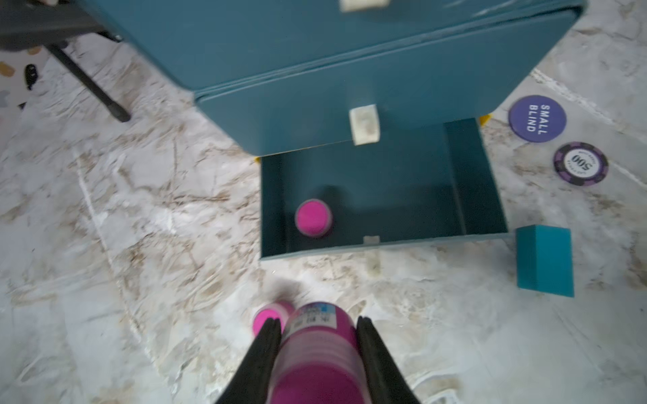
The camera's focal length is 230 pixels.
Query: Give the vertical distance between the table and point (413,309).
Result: Roughly 0mm.
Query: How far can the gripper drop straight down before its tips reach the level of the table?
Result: Roughly 140mm.
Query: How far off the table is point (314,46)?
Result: Roughly 164mm.
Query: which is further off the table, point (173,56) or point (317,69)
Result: Point (173,56).
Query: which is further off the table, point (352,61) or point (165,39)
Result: Point (165,39).
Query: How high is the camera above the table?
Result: Roughly 243mm.
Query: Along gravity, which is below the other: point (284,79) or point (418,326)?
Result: Point (418,326).
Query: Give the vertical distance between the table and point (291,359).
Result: Roughly 165mm.
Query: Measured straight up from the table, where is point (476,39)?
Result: Roughly 150mm.
